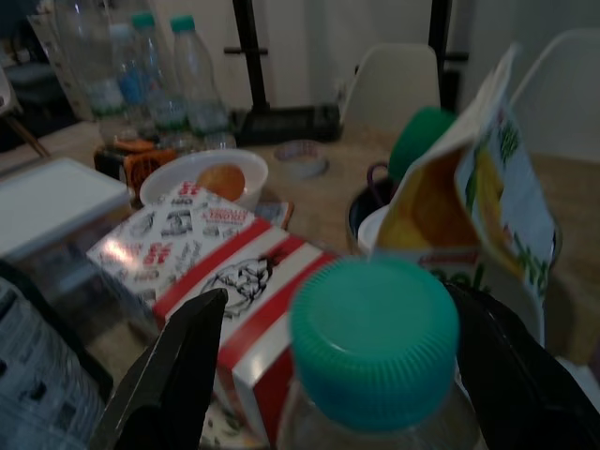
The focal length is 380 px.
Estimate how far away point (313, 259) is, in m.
0.272
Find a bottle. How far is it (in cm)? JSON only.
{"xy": [207, 112], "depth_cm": 54.5}
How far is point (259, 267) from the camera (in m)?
0.267
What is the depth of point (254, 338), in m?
0.223
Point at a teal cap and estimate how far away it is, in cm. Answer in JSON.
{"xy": [373, 323], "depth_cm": 7.9}
